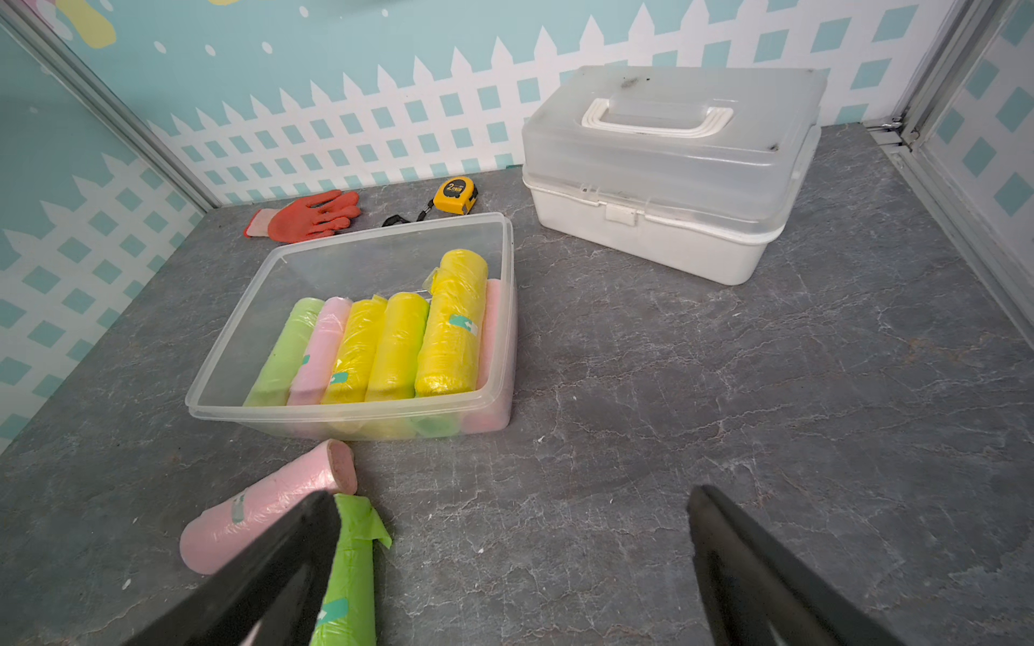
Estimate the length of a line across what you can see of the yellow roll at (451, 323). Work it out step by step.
True size ≈ 4.5 cm
Edge pixels: (428, 321), (480, 327)
Size in pixels = √((480 - 428)² + (327 - 321)²) = 52 px
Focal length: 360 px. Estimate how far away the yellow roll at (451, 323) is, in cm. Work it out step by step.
Depth = focal length × true size / size in pixels = 360 × 4.5 / 52 = 31.2 cm
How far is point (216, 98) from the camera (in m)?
0.610
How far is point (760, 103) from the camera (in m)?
0.316
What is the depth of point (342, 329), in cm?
40.4
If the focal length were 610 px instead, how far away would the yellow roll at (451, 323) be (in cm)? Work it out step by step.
Depth = focal length × true size / size in pixels = 610 × 4.5 / 52 = 52.8 cm
